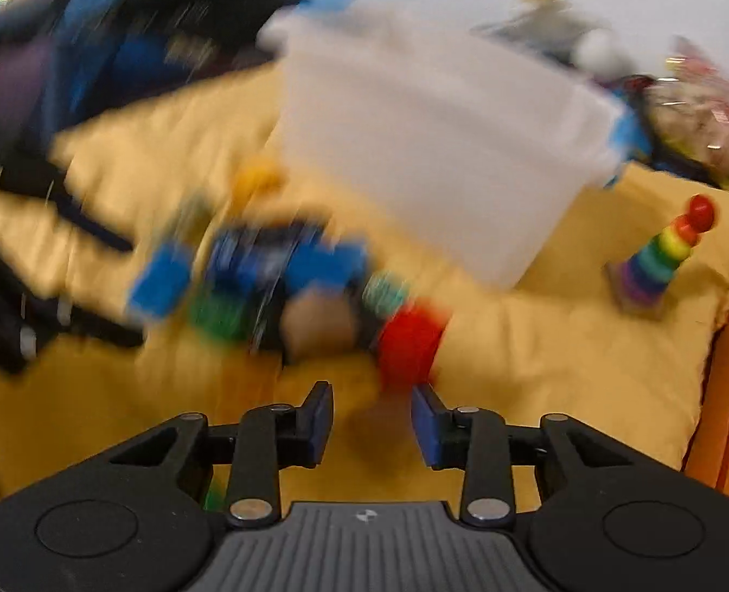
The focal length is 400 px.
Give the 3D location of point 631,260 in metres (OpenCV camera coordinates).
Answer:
(0.230, -0.032, 0.295)

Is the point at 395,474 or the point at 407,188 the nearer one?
the point at 395,474

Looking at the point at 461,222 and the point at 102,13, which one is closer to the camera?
the point at 461,222

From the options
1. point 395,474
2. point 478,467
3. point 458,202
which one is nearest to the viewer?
point 478,467

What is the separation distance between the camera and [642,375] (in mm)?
244

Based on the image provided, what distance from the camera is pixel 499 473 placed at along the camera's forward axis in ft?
0.22

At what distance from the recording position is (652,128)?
386 millimetres

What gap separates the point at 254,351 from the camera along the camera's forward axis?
8.32 inches

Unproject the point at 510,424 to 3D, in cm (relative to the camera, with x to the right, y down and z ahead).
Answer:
(8.2, 7.3, 21.2)

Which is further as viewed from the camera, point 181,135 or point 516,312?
point 181,135

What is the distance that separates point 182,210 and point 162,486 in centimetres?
23.9

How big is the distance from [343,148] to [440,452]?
0.755 ft

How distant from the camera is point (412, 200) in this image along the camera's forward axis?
0.26 metres

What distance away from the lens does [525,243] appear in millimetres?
232

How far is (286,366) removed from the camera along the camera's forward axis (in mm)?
214

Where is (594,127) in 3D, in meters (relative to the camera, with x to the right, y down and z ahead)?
(0.184, -0.137, 0.268)

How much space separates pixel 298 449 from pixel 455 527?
4.5 centimetres

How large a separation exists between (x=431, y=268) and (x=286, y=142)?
0.15m

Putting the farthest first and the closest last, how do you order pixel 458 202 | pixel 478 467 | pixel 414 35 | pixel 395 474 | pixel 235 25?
pixel 235 25 → pixel 414 35 → pixel 458 202 → pixel 395 474 → pixel 478 467

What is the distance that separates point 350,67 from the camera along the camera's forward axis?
0.21 m

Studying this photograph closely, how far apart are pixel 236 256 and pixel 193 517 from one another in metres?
0.19

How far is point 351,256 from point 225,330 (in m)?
0.09

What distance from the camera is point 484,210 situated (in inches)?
9.10
